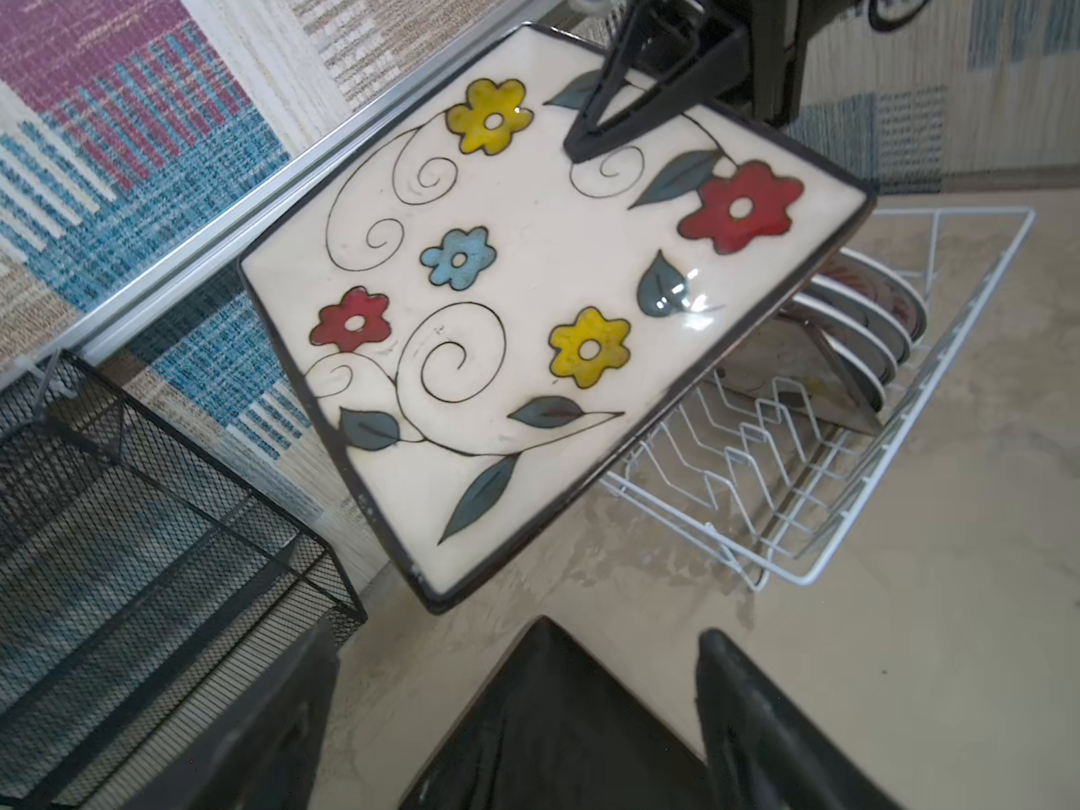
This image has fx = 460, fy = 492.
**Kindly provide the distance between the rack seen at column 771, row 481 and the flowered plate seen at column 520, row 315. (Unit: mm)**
341 millimetres

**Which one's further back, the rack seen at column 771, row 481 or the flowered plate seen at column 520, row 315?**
The rack

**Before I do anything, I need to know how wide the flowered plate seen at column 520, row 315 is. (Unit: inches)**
8.3 inches

